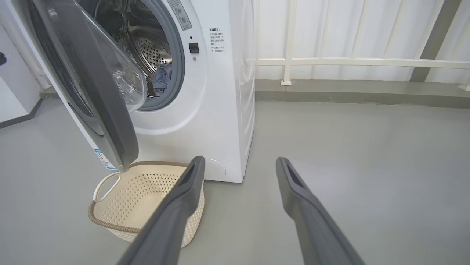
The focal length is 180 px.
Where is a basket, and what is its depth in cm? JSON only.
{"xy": [119, 212], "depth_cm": 53.0}
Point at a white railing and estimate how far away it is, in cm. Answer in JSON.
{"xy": [288, 61], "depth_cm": 111.1}
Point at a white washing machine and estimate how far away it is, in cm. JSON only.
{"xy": [137, 119], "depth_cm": 56.0}
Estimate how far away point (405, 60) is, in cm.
103.7
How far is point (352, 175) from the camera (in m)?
0.636
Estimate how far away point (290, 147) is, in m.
0.800
